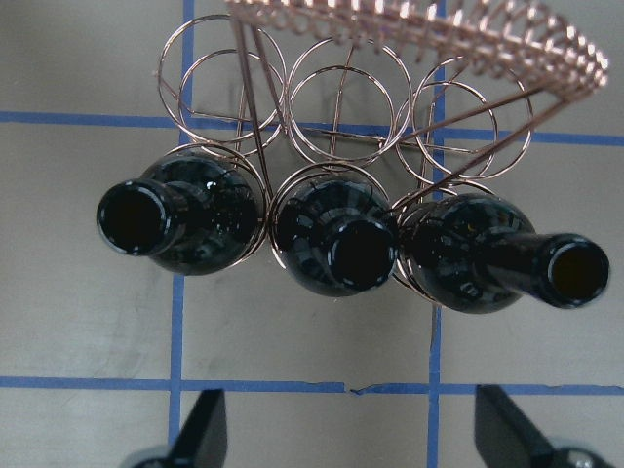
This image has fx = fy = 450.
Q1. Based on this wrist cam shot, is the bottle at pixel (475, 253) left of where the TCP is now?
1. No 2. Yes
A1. 1

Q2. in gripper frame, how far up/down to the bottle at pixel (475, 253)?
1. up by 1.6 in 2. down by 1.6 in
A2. 1

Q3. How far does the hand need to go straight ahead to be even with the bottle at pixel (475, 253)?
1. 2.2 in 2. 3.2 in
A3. 2

